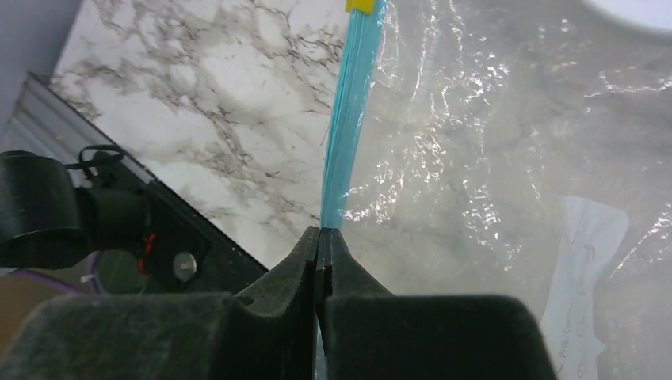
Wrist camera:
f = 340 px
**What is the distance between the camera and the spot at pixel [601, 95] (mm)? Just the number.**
226

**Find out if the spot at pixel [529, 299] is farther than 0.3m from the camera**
No

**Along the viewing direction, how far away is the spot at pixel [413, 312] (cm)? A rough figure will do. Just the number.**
3

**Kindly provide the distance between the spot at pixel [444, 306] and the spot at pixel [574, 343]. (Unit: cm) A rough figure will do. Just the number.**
26

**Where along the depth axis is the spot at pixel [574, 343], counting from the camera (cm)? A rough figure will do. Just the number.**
23

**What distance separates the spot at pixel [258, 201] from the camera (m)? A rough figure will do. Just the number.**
0.32

